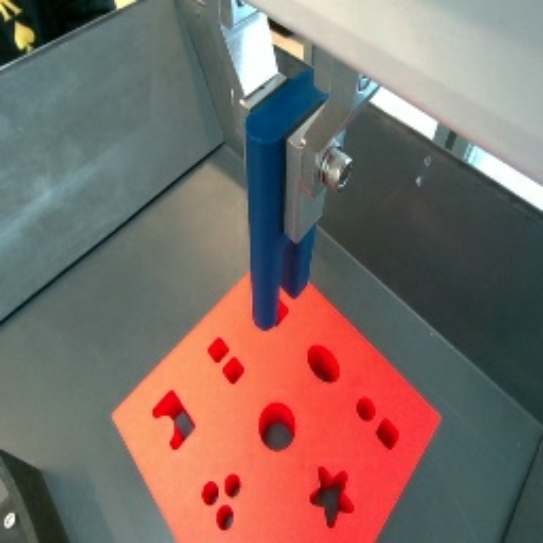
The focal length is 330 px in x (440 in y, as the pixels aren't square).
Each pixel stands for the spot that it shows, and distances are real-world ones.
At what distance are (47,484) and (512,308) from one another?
1.663 ft

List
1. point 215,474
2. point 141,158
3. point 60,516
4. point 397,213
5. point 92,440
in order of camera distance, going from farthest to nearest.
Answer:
point 141,158 → point 397,213 → point 92,440 → point 60,516 → point 215,474

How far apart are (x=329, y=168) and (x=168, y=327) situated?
0.35m

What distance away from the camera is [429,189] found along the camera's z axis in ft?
1.20

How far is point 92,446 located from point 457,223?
1.439ft

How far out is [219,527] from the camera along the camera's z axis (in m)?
0.28

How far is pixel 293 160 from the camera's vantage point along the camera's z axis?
0.12 meters

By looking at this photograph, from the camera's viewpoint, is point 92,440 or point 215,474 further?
point 92,440

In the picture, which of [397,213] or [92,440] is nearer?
[92,440]

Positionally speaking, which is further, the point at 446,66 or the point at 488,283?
the point at 488,283

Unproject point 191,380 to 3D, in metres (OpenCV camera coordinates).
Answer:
(-0.075, 0.084, 0.340)

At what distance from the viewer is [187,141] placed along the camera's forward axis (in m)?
0.54

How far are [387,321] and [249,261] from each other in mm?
193

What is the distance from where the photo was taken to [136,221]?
1.667ft

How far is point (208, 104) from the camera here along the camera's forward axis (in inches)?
21.69

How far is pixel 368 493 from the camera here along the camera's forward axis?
28.9 centimetres

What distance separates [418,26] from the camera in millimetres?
65

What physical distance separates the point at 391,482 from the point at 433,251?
7.97 inches

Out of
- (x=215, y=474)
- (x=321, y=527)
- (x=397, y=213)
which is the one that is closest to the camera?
(x=321, y=527)

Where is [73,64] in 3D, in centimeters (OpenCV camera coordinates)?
(-24.4, -19.7, 41.6)

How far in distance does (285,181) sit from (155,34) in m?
0.45

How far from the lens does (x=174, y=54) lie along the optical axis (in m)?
0.50

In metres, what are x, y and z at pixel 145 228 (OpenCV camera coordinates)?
(-0.182, -0.049, 0.501)
